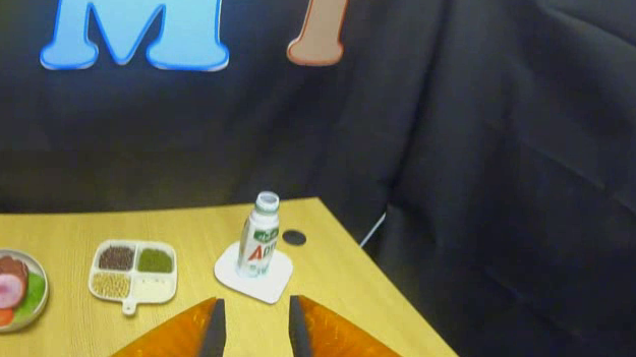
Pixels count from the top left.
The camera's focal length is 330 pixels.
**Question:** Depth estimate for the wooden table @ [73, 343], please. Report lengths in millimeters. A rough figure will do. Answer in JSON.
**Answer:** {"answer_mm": 335}

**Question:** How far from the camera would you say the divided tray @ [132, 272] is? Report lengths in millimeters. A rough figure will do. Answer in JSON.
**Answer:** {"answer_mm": 508}

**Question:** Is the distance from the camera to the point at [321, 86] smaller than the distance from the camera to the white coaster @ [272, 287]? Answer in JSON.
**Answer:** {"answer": false}

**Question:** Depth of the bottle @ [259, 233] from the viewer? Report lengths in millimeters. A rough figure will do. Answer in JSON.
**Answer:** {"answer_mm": 545}

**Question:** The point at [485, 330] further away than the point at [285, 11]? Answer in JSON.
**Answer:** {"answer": true}

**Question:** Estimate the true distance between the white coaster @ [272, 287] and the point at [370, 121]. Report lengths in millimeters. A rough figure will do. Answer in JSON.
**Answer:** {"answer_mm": 523}

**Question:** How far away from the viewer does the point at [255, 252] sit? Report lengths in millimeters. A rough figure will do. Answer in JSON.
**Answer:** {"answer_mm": 566}

